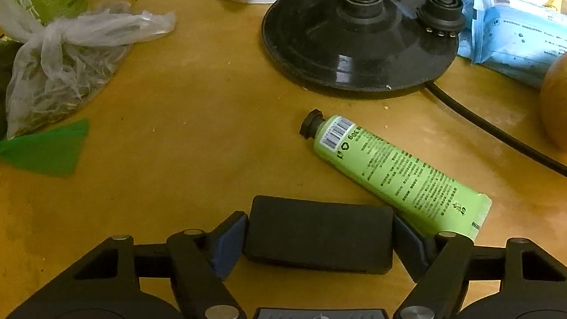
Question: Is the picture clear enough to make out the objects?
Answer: Yes, the main objects are easy to make out, though the fine print looks soft.

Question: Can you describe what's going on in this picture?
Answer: A black gripper is reaching over a wooden-looking surface, with a dark block between its fingers and a green tube with a black cap lying just beyond. Farther back are a round black base with a cable, a knotted clear plastic bag and a blue packet.

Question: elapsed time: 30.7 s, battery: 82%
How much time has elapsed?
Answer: 30.7 s

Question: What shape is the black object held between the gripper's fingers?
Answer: A rectangular block

Question: What's the camera's distance to the green tube seen at <396, 173>? Answer in a sentence.
Answer: The distance between the camera and the green tube seen at <396, 173> comes out to 12.7 cm.

Question: Let's figure out how wide the green tube seen at <396, 173> is. Answer in a sentence.
Answer: A gripper closing on the green tube seen at <396, 173> needs an opening of about 2.6 cm.

